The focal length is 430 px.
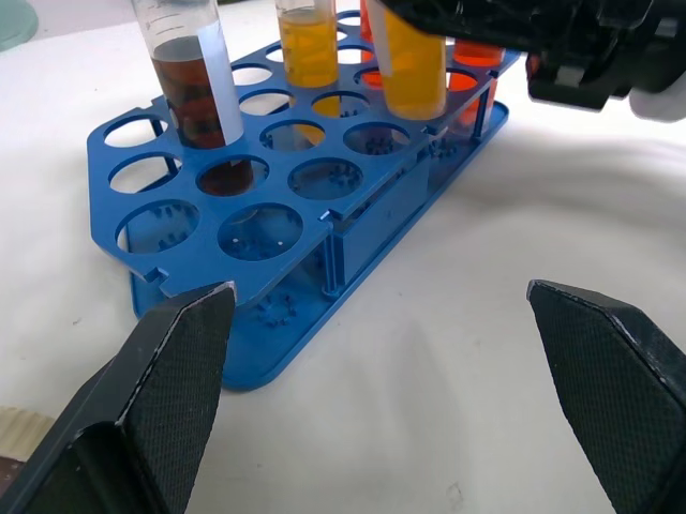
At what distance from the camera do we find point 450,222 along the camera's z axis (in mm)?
211

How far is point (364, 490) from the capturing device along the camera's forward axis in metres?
0.128

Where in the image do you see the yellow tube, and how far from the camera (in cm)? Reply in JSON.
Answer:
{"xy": [414, 65], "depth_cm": 17.5}

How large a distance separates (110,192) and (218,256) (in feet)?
0.204

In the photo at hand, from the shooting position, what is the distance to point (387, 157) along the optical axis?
0.167 m

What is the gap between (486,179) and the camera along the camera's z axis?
0.769ft

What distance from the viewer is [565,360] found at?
0.087 meters

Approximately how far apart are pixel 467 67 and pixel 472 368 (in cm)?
16.1

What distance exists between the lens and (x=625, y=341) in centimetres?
6.8

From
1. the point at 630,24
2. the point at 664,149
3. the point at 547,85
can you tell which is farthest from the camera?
the point at 664,149

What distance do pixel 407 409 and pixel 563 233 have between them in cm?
11.9

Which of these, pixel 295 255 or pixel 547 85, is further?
pixel 547 85

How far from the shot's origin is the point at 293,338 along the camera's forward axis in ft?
0.520

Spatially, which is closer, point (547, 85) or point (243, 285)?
point (243, 285)

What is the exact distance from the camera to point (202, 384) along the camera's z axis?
0.079 metres

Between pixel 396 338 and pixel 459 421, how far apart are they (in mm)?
38

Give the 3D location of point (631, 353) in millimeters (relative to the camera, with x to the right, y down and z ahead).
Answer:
(46, 15, 67)

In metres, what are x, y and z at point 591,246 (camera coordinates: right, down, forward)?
(0.115, -0.006, 0.195)
